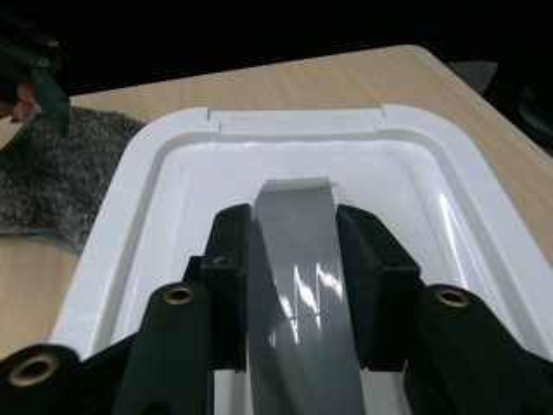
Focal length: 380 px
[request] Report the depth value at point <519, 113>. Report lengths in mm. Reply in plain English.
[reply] The depth of point <519, 113> is 1459 mm.
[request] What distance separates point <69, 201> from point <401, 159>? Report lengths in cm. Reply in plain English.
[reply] Measured point to point, point <69, 201> and point <401, 159> are 25.2 cm apart.
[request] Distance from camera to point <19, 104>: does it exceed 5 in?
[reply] yep
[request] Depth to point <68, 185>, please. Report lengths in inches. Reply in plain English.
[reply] Looking through the camera, point <68, 185> is about 12.2 in away.
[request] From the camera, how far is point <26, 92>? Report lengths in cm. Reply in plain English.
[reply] Relative to the camera, point <26, 92> sits at a depth of 23.5 cm.
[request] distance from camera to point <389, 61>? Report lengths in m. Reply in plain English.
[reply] From the lens, point <389, 61> is about 0.499 m away.
